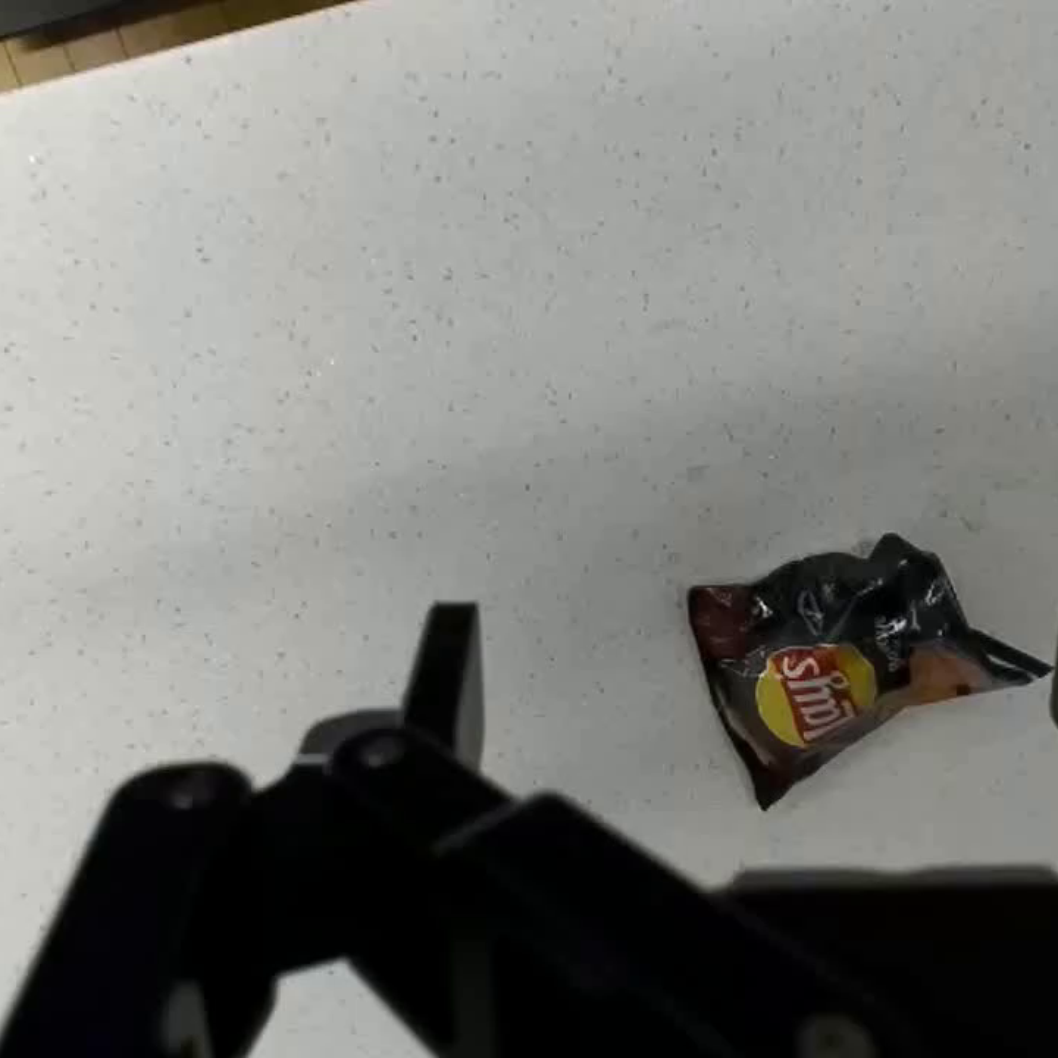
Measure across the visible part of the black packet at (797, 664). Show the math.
Physical size: about 13.4 cm
Endpoints: (713, 705), (952, 591)
Apparent size = sqrt((952 - 713)^2 + (705 - 591)^2) = 265 px
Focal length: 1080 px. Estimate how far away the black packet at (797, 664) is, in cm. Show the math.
Distance = focal length * physical size / apparent size = 1080 * 13.4 / 265 = 54.6 cm
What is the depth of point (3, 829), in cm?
49.1
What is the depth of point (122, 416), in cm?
45.2
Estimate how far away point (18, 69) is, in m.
1.199
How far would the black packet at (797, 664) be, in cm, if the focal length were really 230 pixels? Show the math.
Distance = focal length * physical size / apparent size = 230 * 13.4 / 265 = 11.6 cm
